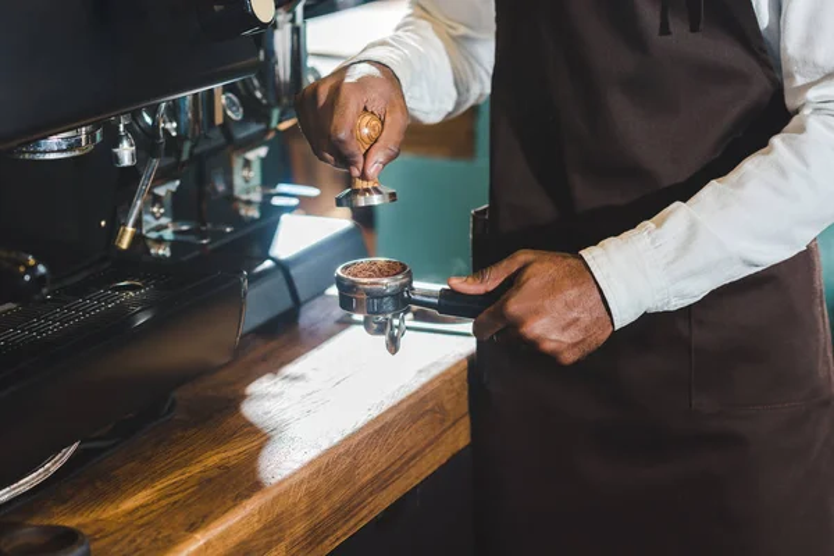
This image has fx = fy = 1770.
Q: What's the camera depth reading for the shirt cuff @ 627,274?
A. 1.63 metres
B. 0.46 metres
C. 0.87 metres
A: A.
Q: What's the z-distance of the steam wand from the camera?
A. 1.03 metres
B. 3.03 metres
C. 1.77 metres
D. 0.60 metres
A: C.
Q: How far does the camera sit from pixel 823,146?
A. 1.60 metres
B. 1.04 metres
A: A.
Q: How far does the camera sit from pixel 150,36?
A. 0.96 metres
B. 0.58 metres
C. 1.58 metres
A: C.
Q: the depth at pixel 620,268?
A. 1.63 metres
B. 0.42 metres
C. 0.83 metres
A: A.
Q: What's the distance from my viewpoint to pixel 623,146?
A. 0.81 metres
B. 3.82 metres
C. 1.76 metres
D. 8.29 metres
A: C.
